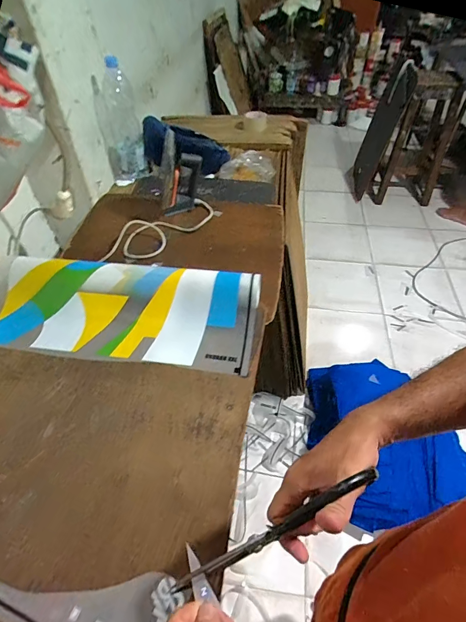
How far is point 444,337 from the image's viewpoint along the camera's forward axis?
179.9cm

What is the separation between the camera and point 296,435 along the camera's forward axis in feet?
4.658

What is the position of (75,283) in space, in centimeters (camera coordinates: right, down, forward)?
(-35.4, -6.3, 81.2)

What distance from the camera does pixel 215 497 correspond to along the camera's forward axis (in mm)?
533

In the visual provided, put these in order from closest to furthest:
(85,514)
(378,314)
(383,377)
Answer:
(85,514), (383,377), (378,314)

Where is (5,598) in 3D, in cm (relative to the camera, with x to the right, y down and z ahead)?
(-29.2, 36.9, 46.4)

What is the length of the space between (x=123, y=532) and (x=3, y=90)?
704 mm

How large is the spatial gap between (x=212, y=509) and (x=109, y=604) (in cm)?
16.6

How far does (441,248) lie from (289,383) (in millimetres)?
1452

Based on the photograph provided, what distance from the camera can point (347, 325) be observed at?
6.124 feet

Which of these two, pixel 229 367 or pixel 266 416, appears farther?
pixel 266 416

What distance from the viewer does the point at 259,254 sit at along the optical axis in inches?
37.96

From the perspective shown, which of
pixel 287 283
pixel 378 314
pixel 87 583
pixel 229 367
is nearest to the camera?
pixel 87 583

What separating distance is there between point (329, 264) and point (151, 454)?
180.7 cm

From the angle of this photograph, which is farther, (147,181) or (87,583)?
(147,181)

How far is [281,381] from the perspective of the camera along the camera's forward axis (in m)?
1.472

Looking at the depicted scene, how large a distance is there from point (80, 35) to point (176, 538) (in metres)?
1.146

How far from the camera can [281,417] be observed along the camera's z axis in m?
1.461

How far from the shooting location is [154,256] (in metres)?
0.955

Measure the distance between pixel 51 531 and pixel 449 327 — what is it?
1894 mm

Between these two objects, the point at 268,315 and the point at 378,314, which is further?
the point at 378,314

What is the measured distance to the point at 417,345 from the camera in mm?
1772

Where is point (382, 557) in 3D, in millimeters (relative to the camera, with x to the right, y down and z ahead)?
(130, 214, 314)
